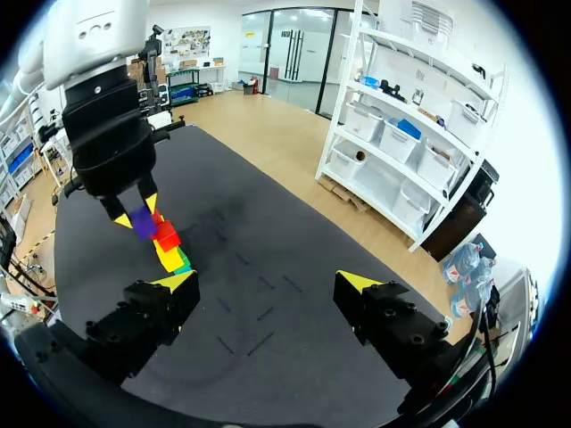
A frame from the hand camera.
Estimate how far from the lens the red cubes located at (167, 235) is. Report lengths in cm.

Looks like 22.8 centimeters.

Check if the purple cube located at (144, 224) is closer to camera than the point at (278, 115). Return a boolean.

True

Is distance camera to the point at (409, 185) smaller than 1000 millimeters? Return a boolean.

False

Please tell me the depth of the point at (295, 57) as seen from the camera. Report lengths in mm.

It's about 2691 millimeters away.

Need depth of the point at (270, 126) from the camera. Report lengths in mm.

I'd estimate 2472 millimeters.

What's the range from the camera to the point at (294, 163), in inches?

Estimated at 75.0 inches.

